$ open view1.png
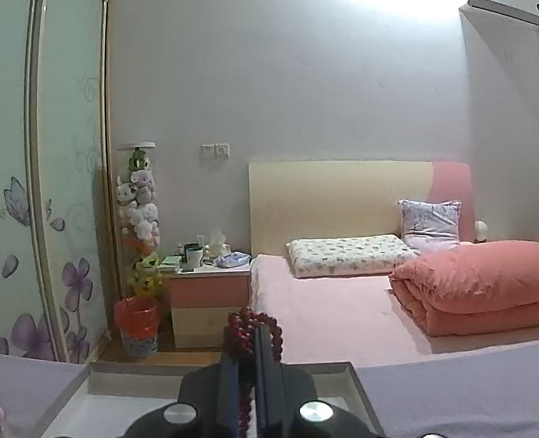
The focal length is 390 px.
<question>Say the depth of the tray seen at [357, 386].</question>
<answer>0.39 m</answer>
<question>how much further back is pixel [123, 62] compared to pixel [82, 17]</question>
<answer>0.43 m</answer>
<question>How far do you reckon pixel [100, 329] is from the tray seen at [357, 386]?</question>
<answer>2.02 m</answer>
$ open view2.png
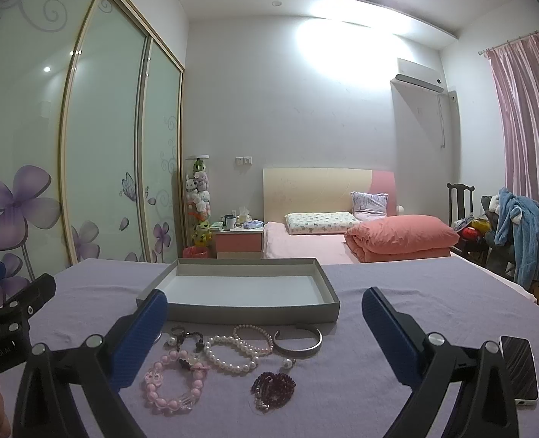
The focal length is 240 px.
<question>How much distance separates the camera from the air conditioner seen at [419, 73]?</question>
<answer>2.05 m</answer>
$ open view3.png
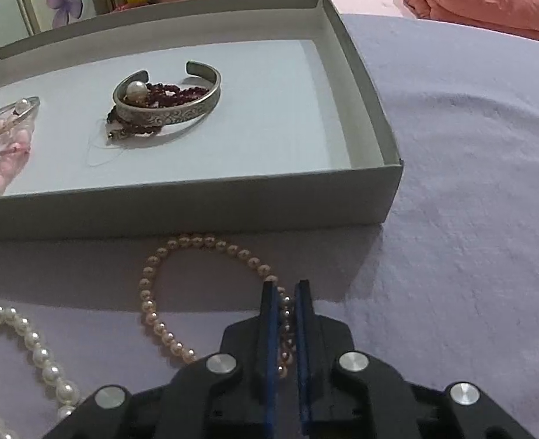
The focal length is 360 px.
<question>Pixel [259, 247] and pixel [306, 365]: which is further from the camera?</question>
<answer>pixel [259, 247]</answer>
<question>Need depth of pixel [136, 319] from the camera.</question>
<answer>0.13 m</answer>
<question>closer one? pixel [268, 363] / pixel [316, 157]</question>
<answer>pixel [268, 363]</answer>
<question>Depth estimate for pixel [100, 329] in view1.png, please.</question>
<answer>2.03 m</answer>
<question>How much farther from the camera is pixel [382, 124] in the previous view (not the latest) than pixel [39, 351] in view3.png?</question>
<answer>2.21 m</answer>
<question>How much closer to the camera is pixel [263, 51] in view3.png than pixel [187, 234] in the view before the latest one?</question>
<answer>2.19 m</answer>
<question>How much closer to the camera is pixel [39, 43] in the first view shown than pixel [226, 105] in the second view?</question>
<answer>0.94 m</answer>
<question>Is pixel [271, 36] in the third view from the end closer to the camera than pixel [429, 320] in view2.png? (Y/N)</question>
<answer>N</answer>
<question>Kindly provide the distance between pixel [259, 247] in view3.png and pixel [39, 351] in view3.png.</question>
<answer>0.10 m</answer>
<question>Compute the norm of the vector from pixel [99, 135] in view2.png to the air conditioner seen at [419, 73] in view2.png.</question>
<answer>3.32 m</answer>
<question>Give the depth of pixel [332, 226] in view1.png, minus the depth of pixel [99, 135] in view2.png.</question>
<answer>1.29 m</answer>
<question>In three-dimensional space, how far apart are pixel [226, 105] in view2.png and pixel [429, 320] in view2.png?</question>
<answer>2.55 m</answer>
